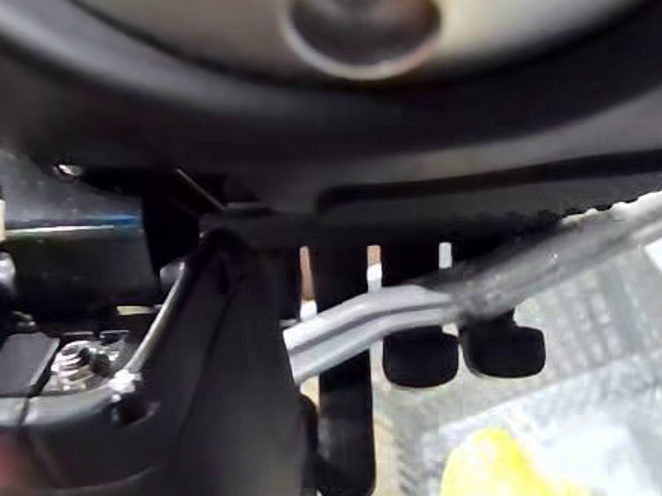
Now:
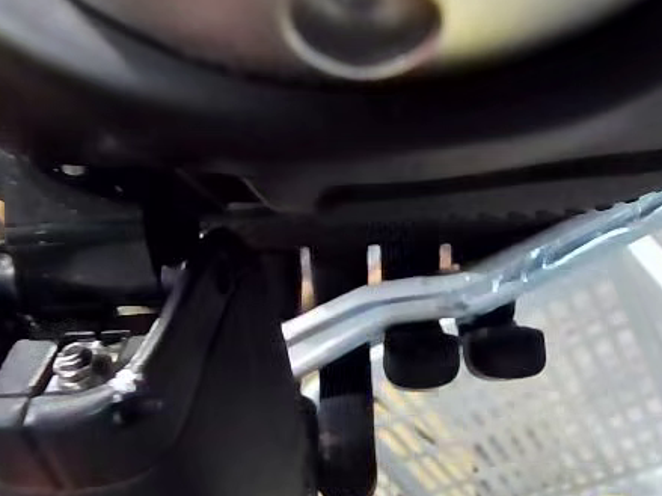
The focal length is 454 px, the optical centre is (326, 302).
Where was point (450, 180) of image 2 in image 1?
on the gripper
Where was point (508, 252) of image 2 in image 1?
moved
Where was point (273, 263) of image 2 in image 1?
on the gripper
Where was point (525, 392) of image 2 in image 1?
hidden
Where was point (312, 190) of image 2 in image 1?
on the gripper
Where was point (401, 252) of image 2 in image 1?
on the gripper
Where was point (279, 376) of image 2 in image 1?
on the gripper
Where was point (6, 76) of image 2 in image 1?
on the gripper
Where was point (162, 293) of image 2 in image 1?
on the gripper
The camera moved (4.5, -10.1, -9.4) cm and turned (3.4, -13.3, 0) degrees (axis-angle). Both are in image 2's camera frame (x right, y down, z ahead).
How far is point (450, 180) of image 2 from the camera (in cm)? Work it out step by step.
Match in image 1: it moves with the camera, so can't triangulate
Estimated depth ≈ 6.0 cm
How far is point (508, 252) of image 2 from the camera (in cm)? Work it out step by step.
Match in image 1: it moved, so can't triangulate
Estimated depth ≈ 10.3 cm
